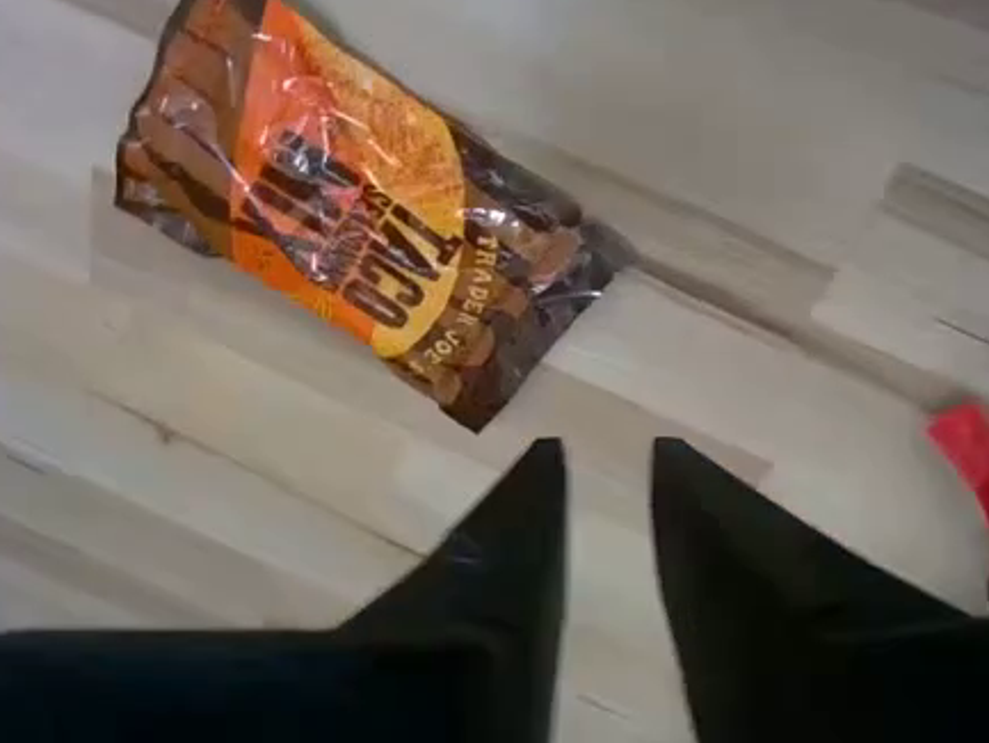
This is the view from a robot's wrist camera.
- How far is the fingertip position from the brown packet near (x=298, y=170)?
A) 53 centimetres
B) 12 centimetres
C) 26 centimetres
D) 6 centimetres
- B
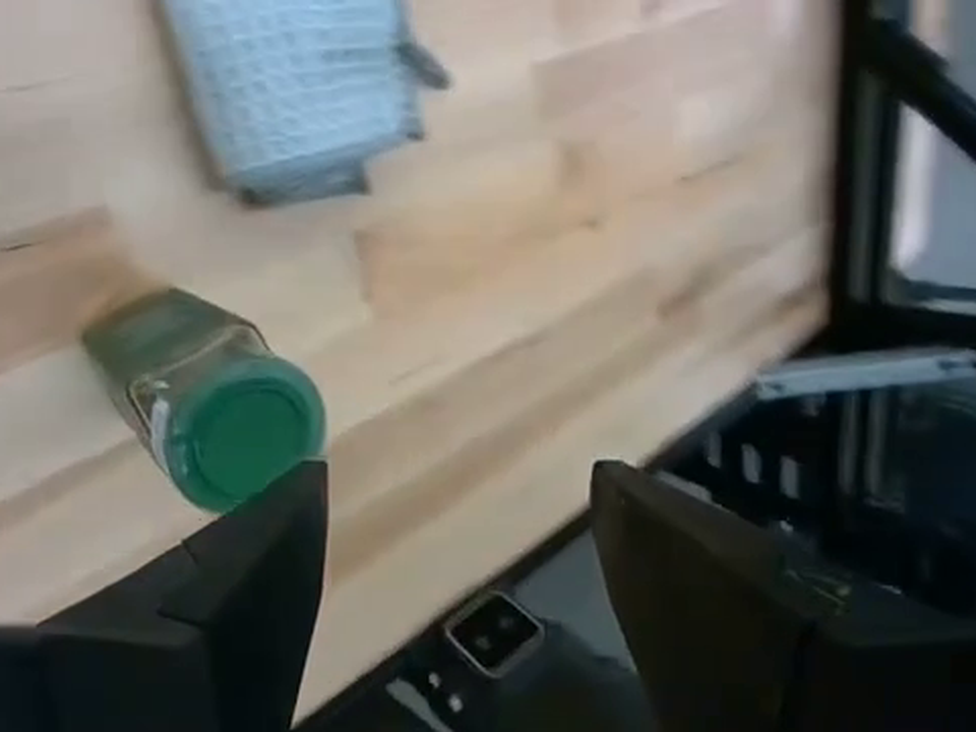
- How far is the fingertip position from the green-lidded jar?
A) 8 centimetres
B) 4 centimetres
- A
